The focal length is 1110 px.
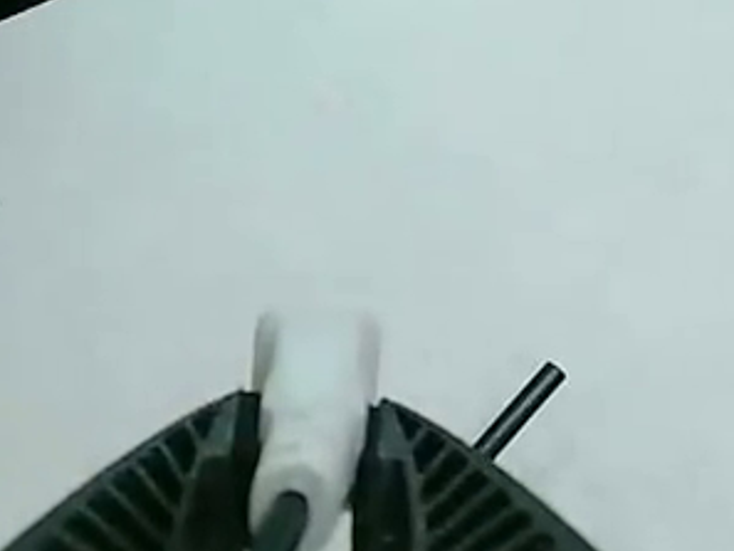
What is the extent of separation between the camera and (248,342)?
30.1 centimetres

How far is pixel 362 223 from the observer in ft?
1.05

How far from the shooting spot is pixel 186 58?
1.278 ft

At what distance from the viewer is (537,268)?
0.29 meters

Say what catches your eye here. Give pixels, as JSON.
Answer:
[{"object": "white plug", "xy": [315, 371]}]

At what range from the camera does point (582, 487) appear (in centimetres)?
25.2

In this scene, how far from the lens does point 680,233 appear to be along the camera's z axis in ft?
0.95

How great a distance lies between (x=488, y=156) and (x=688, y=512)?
123 mm

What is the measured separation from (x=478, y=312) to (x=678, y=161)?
0.233 feet

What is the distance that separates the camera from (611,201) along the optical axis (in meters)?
0.30

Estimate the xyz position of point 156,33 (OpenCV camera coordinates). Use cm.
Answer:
(-7.6, -8.8, 40.4)

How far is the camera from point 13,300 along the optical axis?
1.095 feet

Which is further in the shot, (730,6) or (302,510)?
(730,6)

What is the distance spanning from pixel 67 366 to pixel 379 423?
0.660 feet

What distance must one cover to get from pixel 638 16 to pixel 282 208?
4.96 inches

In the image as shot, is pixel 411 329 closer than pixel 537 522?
No

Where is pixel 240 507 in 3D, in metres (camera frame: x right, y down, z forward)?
(-0.014, 0.026, 0.123)

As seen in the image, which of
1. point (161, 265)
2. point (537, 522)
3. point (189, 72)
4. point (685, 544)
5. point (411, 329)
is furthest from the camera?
point (189, 72)
